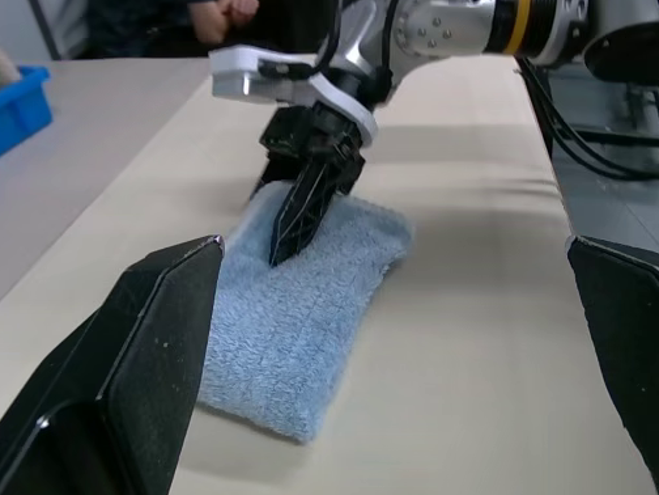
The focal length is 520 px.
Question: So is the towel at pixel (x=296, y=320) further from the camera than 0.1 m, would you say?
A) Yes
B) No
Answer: A

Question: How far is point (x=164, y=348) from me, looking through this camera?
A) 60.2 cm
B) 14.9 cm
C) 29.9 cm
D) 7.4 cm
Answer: D

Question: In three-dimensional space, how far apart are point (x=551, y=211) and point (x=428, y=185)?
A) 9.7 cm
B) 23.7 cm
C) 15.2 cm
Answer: A

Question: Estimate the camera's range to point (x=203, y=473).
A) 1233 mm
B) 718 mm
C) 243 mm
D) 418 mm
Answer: C

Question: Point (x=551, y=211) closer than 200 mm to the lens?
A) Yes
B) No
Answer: B

